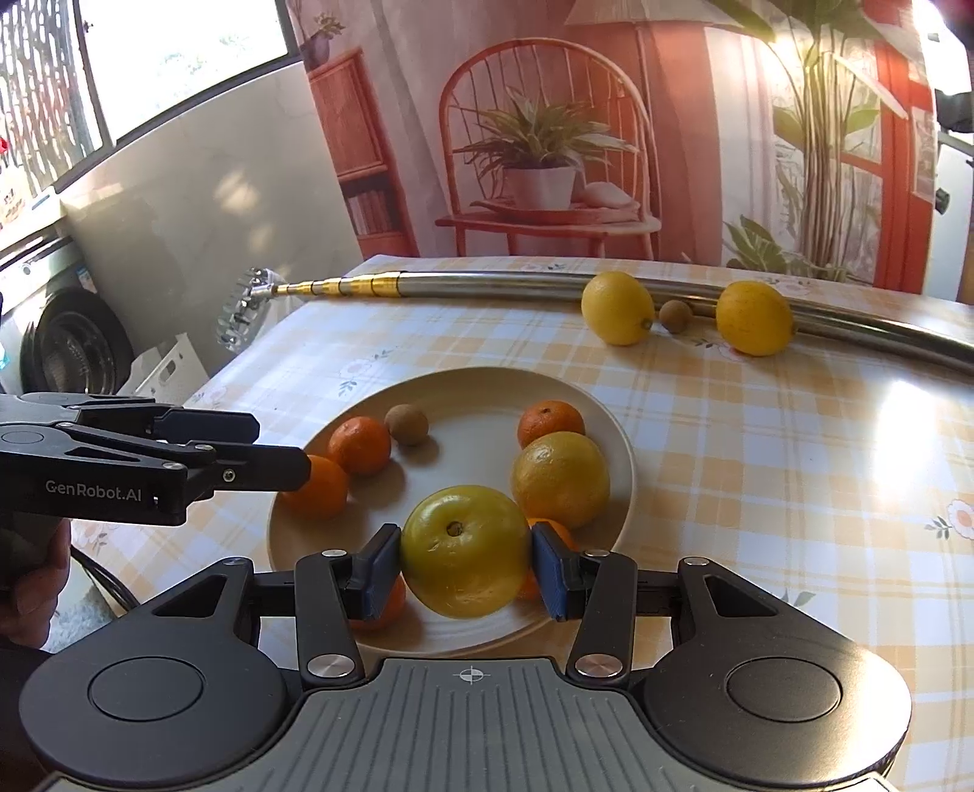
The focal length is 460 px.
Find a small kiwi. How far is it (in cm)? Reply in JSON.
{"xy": [407, 421], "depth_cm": 28.6}
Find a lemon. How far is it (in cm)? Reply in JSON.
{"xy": [616, 306], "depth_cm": 31.6}
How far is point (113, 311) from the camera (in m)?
1.12
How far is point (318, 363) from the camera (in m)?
0.43
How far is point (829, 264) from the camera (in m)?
0.53
